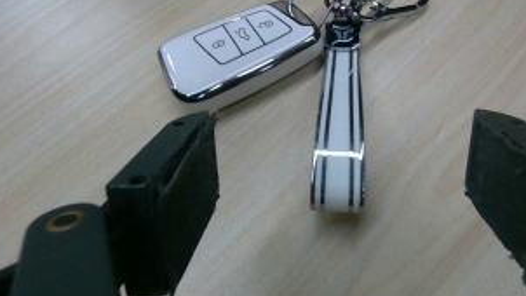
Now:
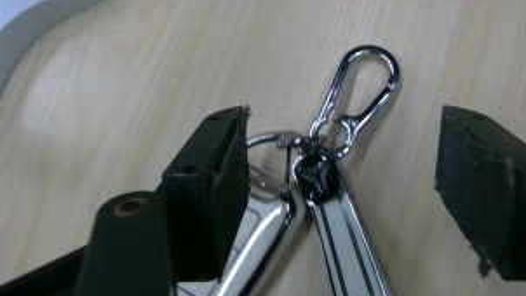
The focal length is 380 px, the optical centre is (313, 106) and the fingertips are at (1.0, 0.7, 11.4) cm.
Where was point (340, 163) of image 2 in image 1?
[361, 35]
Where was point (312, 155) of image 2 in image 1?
[343, 21]
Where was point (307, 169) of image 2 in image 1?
[336, 26]
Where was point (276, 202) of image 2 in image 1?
[308, 28]
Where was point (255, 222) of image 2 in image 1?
[285, 32]
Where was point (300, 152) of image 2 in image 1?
[336, 15]
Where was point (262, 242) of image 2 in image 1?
[285, 45]
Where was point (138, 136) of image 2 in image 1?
out of view
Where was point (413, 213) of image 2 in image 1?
[399, 86]
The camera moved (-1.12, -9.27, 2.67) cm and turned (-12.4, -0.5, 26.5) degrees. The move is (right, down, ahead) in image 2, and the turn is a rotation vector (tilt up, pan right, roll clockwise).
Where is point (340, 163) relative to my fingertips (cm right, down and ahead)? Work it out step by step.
Match in image 1: (361, 35)
Lens distortion: small
Without the rotation = (361, 35) rotated by (12.4, 0.5, -26.5) degrees = (309, -69)
Disparity in y = -69 − 163 = -232 px
Pixels from centre = -69 − 106 = -175 px
Depth = (focal length × move down − pixels from centre × move ahead) ÷ disparity = (380 × (-9.27) − (-175) × 2.67) ÷ (-232) = (-3522.6 − (-467.25)) ÷ (-232) = -3055.35 ÷ (-232) = 13.2 cm
Right of the camera = (x − centre x) × depth ÷ focal length = (340 − 313) × 13.2 ÷ 380 = 0.9 cm
Down from the camera = (y − centre y) × depth ÷ focal length = (163 − 106) × 13.2 ÷ 380 = 2.0 cm
Offset = (right, down, depth) − fingertips = (0.9, 2.0, 13.2) − (1.0, 0.7, 11.4) = (-0.1, 1.3, 1.8) cm
Between the fingers? maybe
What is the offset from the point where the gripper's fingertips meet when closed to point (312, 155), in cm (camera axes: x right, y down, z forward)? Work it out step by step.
Match in image 1: (343, 21)
Lens distortion: small
Without the rotation = (343, 21) rotated by (12.4, 0.5, -26.5) degrees = (285, -74)
Disparity in y = -74 − 155 = -229 px
Pixels from centre = -74 − 106 = -180 px
Depth = (focal length × move down − pixels from centre × move ahead) ÷ disparity = (380 × (-9.27) − (-180) × 2.67) ÷ (-229) = (-3522.6 − (-480.6)) ÷ (-229) = -3042 ÷ (-229) = 13.3 cm
Right of the camera = (x − centre x) × depth ÷ focal length = (312 − 313) × 13.3 ÷ 380 = 0.0 cm
Down from the camera = (y − centre y) × depth ÷ focal length = (155 − 106) × 13.3 ÷ 380 = 1.7 cm
Offset = (right, down, depth) − fingertips = (0.0, 1.7, 13.3) − (1.0, 0.7, 11.4) = (-1.0, 1.0, 1.9) cm
Between the fingers? no
